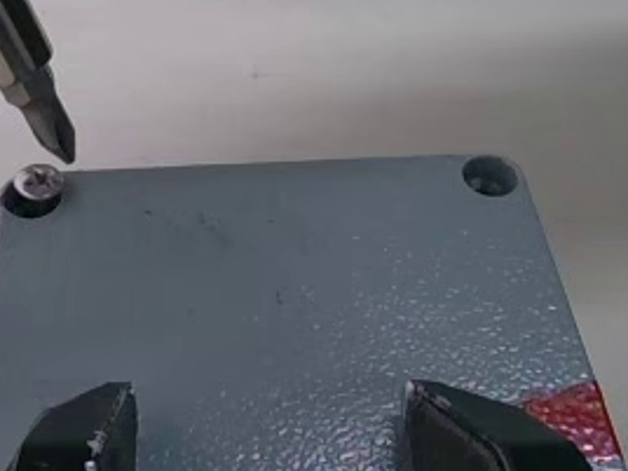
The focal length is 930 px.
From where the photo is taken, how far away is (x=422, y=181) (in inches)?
5.11

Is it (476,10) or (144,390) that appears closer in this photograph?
(144,390)

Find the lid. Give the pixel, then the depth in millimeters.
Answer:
(303,415), 104 millimeters

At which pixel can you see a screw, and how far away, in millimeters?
[43,188], 119 millimeters

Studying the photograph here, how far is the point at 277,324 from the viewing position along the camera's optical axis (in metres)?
0.112

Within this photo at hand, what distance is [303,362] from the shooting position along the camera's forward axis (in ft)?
0.358

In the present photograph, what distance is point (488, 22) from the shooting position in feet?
0.791

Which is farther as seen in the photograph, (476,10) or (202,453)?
(476,10)

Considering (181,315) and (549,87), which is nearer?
(181,315)

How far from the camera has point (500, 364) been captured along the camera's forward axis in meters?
0.113

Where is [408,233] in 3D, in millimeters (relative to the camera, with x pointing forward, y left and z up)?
(124, -12, 0)

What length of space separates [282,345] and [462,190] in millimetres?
36

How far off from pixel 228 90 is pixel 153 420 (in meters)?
0.127

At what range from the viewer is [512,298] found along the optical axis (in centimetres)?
11.9

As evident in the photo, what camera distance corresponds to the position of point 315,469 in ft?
0.329

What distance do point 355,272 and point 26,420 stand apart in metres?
0.045

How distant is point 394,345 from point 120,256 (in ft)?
0.118

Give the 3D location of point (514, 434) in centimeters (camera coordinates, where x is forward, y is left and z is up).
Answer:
(8.0, -1.7, -1.7)

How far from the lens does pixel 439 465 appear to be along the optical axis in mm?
88
